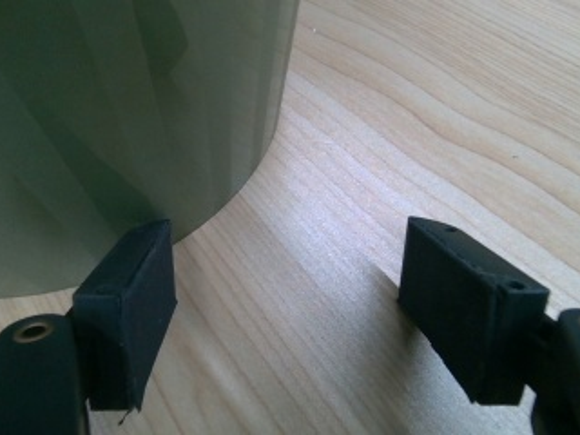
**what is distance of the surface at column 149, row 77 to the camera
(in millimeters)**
65 mm

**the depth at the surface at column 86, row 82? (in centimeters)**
5.9 cm

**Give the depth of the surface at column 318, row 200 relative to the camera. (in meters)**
0.123 m

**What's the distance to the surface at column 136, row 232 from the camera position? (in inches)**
3.2 in

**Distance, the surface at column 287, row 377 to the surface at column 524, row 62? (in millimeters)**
153 mm

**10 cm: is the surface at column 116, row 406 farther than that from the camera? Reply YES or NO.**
NO

